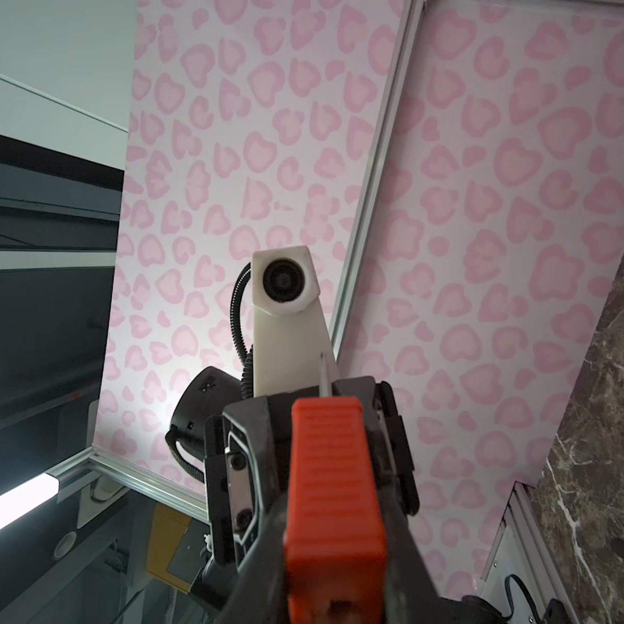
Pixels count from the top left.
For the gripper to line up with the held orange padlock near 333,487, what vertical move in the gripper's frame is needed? up by 1.9 centimetres
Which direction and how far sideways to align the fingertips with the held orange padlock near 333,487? right by 0.1 centimetres
